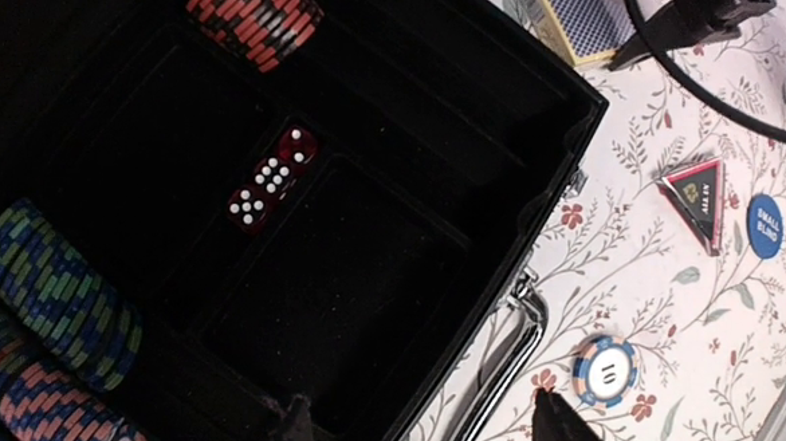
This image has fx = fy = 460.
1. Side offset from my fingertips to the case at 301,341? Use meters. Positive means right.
-0.051
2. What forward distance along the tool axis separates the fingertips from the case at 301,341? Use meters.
0.072
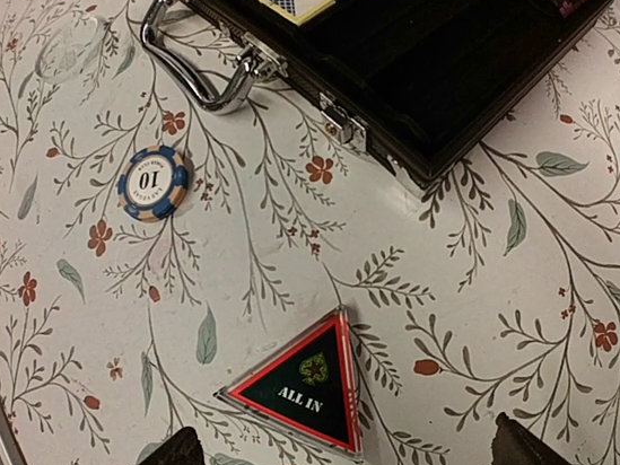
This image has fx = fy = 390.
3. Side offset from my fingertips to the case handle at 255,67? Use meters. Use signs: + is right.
-0.042
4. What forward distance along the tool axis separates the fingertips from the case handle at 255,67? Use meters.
0.124
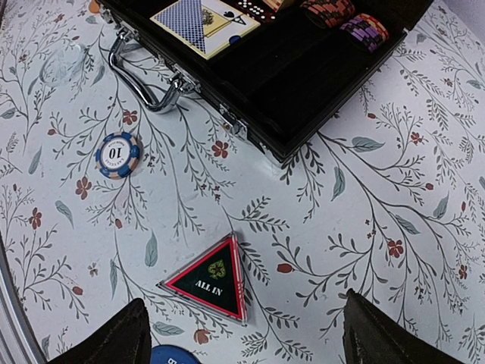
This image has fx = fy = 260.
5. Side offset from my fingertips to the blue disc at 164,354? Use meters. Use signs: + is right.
-0.061
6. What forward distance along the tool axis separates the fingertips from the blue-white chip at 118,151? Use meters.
0.123
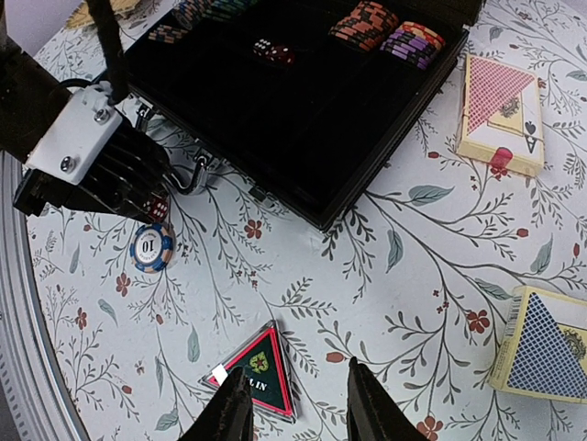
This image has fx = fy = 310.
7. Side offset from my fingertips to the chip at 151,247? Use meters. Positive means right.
-0.111
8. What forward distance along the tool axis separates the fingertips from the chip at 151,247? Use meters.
0.131
